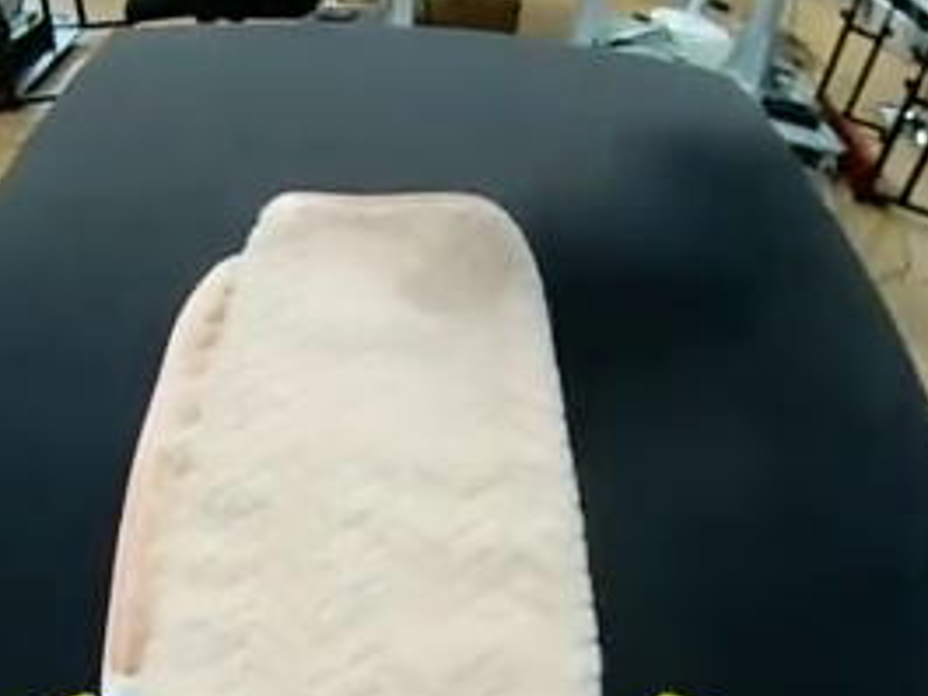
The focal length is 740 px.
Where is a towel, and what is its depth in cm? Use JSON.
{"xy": [348, 648], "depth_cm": 27.6}
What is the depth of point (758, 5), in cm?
195.4
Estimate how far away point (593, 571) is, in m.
0.329
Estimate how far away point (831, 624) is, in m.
0.312
